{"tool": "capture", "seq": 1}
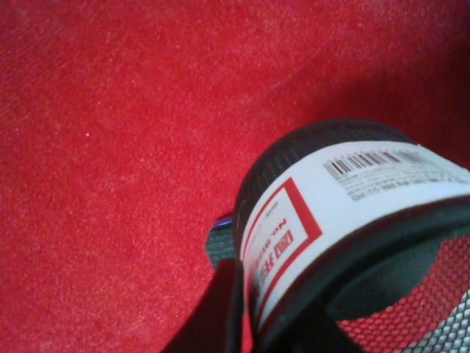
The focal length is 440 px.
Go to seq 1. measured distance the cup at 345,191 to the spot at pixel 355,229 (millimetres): 14
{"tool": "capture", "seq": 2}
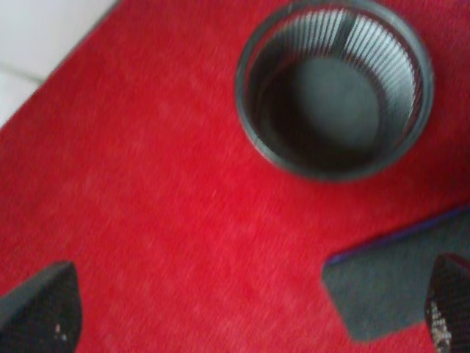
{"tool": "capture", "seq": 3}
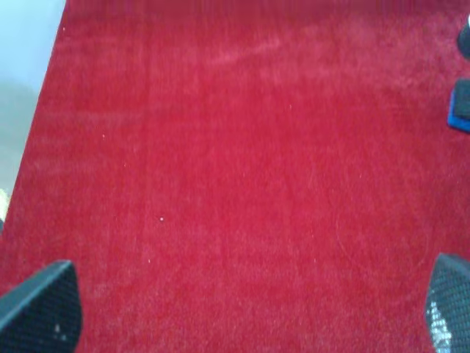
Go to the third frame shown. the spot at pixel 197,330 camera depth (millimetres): 344
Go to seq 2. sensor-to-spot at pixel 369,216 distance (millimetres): 274
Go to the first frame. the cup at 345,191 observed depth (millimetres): 94
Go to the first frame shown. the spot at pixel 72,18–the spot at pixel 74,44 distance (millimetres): 12
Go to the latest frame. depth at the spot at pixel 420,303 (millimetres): 359
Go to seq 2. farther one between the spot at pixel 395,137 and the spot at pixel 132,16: spot at pixel 132,16
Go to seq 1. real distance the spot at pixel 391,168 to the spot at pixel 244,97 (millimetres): 141
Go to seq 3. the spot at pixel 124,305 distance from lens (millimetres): 354
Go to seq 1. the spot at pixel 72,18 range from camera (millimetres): 224
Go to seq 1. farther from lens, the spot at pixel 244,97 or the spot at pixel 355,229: spot at pixel 244,97
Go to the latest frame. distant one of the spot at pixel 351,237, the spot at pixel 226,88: spot at pixel 226,88
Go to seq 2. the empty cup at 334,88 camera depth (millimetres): 276
